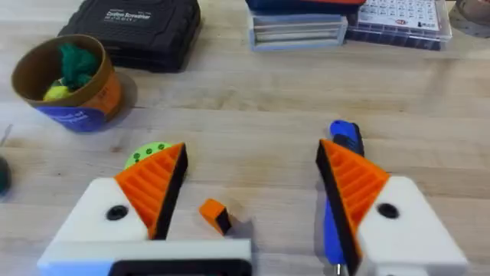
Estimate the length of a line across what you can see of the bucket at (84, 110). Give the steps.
Actual span ≈ 15.7 cm
Edge pixels: (37, 46), (109, 119)
Span in the image = √((109 - 37)² + (119 - 46)²) = 103 px
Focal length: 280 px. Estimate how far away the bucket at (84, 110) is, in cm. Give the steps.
Distance = focal length × actual span / span in the image = 280 × 15.7 / 103 = 42.7 cm
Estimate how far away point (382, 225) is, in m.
0.112
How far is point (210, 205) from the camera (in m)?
0.338
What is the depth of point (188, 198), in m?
0.408
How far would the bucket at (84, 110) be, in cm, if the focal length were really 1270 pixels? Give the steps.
Distance = focal length × actual span / span in the image = 1270 × 15.7 / 103 = 193.6 cm
